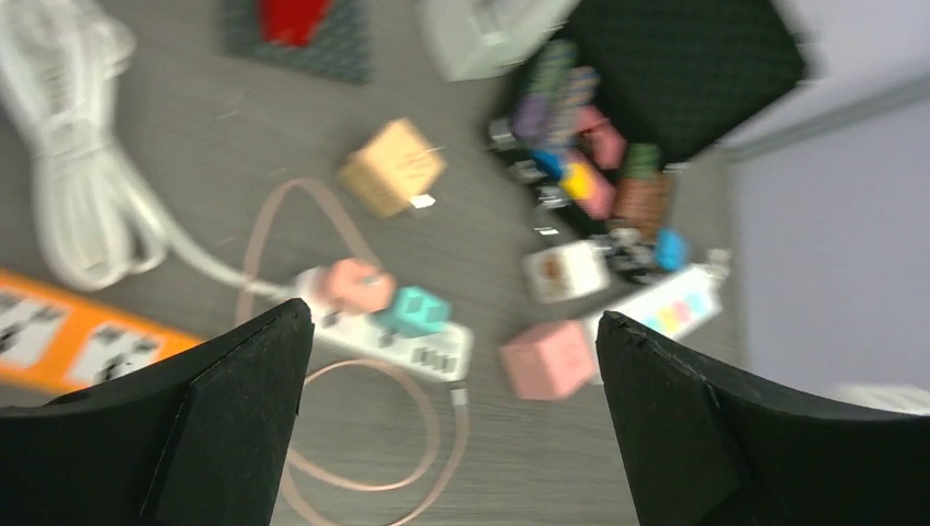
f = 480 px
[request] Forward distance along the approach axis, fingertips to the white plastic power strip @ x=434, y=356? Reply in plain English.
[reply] In the gripper's forward direction, the gap from the tips to the white plastic power strip @ x=434, y=356 measures 11.7 cm.
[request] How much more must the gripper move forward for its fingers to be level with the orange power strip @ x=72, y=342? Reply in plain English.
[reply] The gripper's remaining advance to be level with the orange power strip @ x=72, y=342 is 5.4 cm.
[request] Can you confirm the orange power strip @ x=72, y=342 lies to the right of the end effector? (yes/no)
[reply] No.
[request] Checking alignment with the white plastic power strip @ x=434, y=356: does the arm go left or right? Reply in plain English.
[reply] In this image, the white plastic power strip @ x=434, y=356 sits on the gripper's left.
